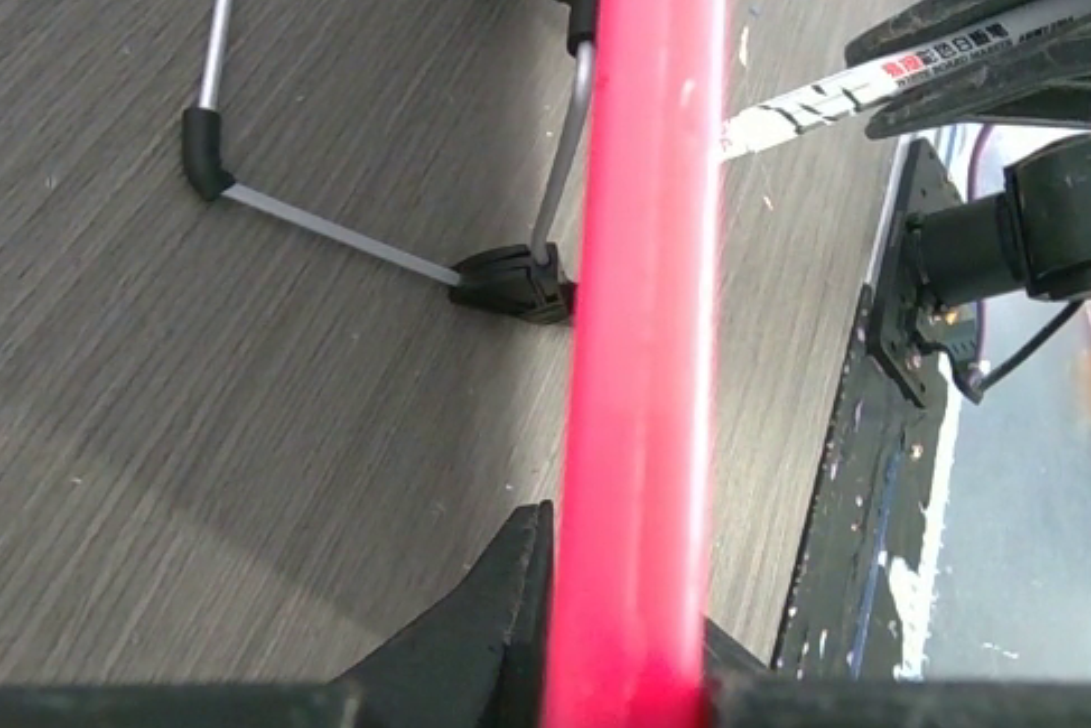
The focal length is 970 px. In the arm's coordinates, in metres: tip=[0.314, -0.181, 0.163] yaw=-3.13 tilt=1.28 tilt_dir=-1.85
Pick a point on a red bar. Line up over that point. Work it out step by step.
Red bar: at (632, 543)
Where the gripper would land: (168, 599)
Gap right in the picture ≈ -0.054 m, after correcting for the viewing angle (in raw pixels, the point is right of the landing spot)
Gap up in the picture ≈ -0.015 m, after correcting for the viewing angle (in raw pixels, the point is above the landing spot)
Picture right, in the arm's axes = (cos(yaw), sin(yaw)) = (cos(-3.13), sin(-3.13)) = (-1.000, -0.012)
Picture up, in the arm's axes = (-sin(yaw), cos(yaw)) = (0.012, -1.000)
Move = gap right × picture right + gap up × picture up = -0.054 × (-1.000, -0.012) + (-0.015) × (0.012, -1.000) = (0.054, 0.016) m
Target = tip + move = (0.314, -0.181) + (0.054, 0.016) = (0.368, -0.165) m
Length of the move = √(0.054² + 0.016²) = 0.056 m
Lined up to begin with (within 0.02 m)? 0.056 ≥ 0.02, so no
